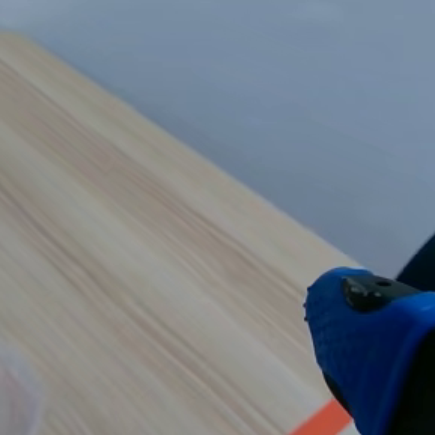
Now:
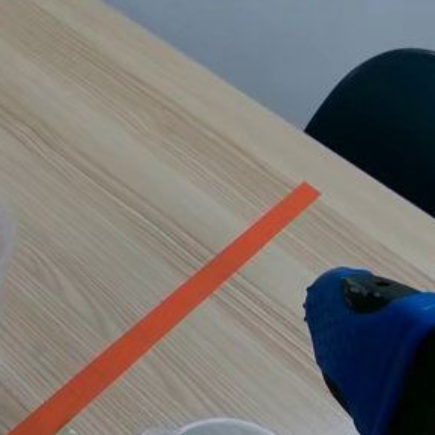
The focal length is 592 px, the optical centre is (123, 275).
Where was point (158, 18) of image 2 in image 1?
[233, 152]
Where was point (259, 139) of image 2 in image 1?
hidden
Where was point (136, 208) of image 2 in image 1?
[194, 370]
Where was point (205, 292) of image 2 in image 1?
out of view
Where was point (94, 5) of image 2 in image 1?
[165, 142]
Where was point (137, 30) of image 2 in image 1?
[209, 169]
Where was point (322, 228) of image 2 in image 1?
hidden
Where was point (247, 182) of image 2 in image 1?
hidden
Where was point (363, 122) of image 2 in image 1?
out of view
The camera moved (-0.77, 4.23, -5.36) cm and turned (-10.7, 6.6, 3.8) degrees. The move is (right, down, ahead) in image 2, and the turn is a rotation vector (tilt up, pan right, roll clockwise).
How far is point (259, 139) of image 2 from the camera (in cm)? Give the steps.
Match in image 1: hidden, so can't triangulate
Depth ≈ 57.0 cm
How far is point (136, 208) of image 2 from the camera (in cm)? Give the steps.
Match in image 1: (194, 370)
Lens distortion: small
With the camera's turn undone = (194, 370) rotated by (10.7, -6.6, -3.8) degrees = (127, 256)
Disparity in y = 256 - 208 = 48 px
Pixels from centre = 256 - 275 = -19 px
Depth = (focal length * move down - pixels from centre * move ahead) / disparity = (592 * 4.23 - (-19) * (-5.36)) / 48 = (2504.16 - 101.84) / 48 = 2402.32 / 48 = 50.0 cm
